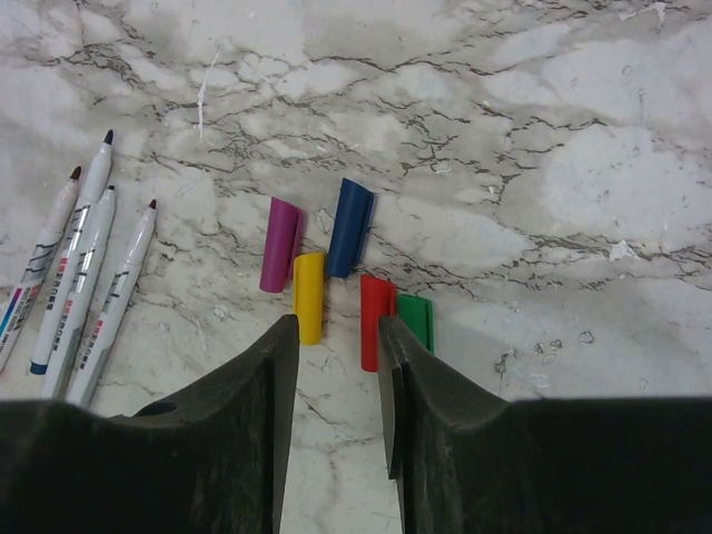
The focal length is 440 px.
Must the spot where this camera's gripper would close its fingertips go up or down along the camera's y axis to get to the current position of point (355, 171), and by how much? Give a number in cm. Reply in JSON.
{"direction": "up", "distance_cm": 6.1}

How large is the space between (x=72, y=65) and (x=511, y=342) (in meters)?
0.248

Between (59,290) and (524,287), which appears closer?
(524,287)

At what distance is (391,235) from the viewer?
0.627ft

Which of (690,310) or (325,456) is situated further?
(325,456)

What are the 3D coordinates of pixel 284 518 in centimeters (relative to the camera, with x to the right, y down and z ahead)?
(-3.7, 12.5, 21.7)

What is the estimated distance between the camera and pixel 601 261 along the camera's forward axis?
0.573ft

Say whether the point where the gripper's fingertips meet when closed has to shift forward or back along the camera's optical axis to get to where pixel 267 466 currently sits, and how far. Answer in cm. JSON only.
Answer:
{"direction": "back", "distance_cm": 5.8}

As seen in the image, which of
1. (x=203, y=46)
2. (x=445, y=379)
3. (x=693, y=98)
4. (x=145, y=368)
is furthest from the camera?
(x=145, y=368)

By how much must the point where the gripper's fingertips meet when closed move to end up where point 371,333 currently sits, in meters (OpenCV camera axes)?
(0.012, 0.009, 0.040)

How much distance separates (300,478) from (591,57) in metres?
0.224

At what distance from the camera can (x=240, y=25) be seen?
19.5 centimetres

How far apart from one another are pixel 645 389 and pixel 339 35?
0.640 feet

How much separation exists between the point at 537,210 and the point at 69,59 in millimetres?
235

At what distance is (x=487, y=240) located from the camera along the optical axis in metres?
0.183

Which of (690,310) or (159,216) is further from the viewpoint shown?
(159,216)

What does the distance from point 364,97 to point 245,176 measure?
6.5cm

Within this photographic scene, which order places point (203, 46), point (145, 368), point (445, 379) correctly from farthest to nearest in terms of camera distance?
point (145, 368)
point (203, 46)
point (445, 379)

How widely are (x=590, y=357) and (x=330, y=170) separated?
13.5 centimetres

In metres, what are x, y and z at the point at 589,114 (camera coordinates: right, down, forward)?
(0.090, -0.061, 0.170)

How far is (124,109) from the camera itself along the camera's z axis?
0.696 ft

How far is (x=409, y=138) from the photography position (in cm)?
18.5

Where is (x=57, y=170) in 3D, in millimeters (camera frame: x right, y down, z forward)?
(-156, -51, 224)

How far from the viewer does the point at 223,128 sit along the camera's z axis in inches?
7.97

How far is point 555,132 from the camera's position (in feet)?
0.568

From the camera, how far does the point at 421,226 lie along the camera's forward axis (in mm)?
188

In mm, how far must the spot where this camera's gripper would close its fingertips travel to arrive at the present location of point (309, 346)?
60
